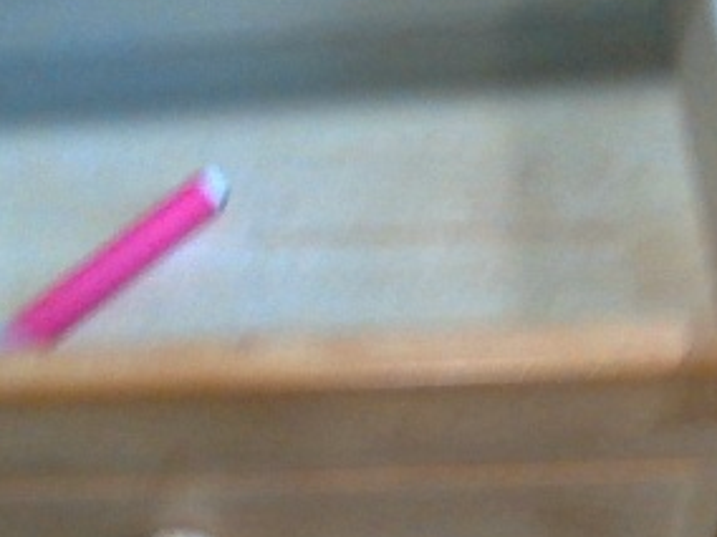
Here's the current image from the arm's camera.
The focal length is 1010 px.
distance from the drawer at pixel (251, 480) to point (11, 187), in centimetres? Roughly 24 centimetres
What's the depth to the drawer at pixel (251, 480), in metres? Roughly 0.24 metres
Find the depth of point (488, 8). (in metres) Roughly 0.46 metres
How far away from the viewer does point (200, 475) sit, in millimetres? Roughly 242 millimetres
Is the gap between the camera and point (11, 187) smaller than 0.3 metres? No
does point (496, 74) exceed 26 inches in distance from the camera No
